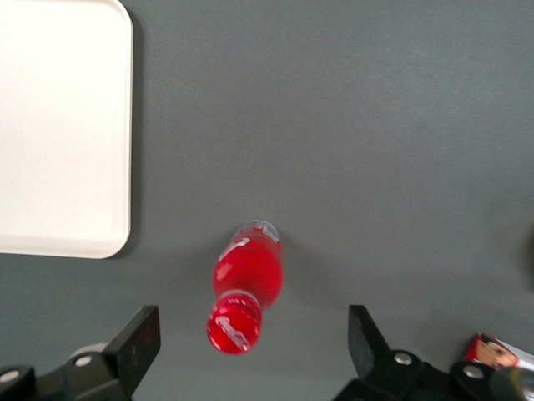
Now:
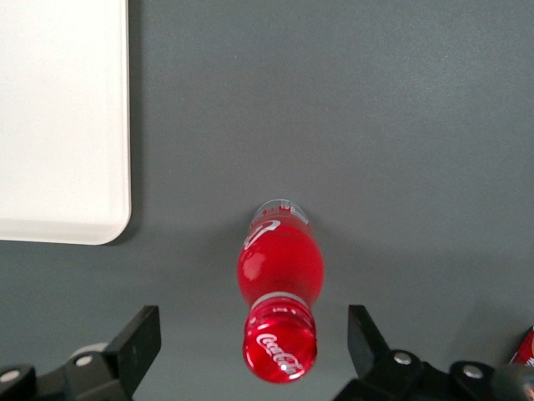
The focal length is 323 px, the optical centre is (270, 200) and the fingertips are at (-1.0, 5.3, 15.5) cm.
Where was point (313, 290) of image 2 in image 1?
[269, 292]
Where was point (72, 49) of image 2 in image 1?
[85, 96]
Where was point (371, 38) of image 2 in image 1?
[332, 87]
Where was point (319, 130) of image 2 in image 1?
[290, 162]
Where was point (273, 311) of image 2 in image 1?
[229, 302]
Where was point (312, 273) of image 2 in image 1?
[269, 280]
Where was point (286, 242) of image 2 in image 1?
[251, 255]
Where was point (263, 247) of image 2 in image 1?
[232, 258]
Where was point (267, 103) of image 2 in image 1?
[246, 140]
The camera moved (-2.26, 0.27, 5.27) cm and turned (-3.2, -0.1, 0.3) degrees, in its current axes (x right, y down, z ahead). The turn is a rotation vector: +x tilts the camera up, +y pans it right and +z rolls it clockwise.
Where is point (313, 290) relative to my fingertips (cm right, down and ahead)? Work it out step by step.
Match in image 1: (269, 292)
Lens distortion: small
Corrected for the turn = (269, 292) rotated by (3.2, 0.1, -0.3) degrees = (270, 273)
Parallax in x = 270 - 313 = -43 px
Pixels from centre = 270 - 270 = 0 px
Depth = (focal length × move right - pixels from centre × move ahead) / parallax = (323 × (-2.26) - 0 × 5.27) / (-43) = (-729.98 - 0) / (-43) = -729.98 / (-43) = 17.0 cm
Right of the camera = (x - centre x) × depth / focal length = (313 - 270) × 17.0 / 323 = 2.3 cm
Down from the camera = (y - centre y) × depth / focal length = (290 - 200) × 17.0 / 323 = 4.7 cm
From the fingertips = (right, down, depth) - fingertips = (2.3, 4.7, 17.0) - (-1.0, 5.3, 15.5) = (3.3, -0.6, 1.5) cm
Between the fingers? no
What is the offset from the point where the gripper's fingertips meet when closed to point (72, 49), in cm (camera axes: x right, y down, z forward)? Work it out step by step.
Match in image 1: (85, 96)
Lens distortion: small
Corrected for the turn = (85, 96) rotated by (3.2, 0.1, -0.3) degrees = (81, 77)
Parallax in y = 77 - 49 = 28 px
Pixels from centre = 77 - 200 = -123 px
Depth = (focal length × move down - pixels from centre × move ahead) / parallax = (323 × 0.27 - (-123) × 5.27) / 28 = (87.21 - (-648.21)) / 28 = 735.42 / 28 = 26.3 cm
Right of the camera ≈ -16.5 cm
Down from the camera ≈ -12.4 cm
From the fingertips = (right, down, depth) - fingertips = (-16.5, -12.4, 26.3) - (-1.0, 5.3, 15.5) = (-15.5, -17.7, 10.8) cm
Between the fingers? no
